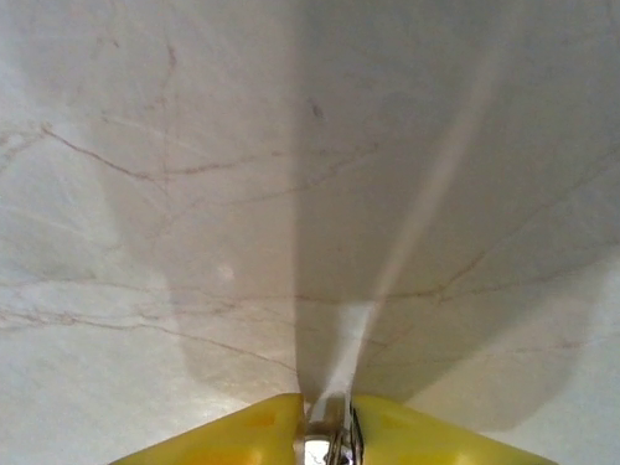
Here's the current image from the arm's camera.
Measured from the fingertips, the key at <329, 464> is 0.4 in away.
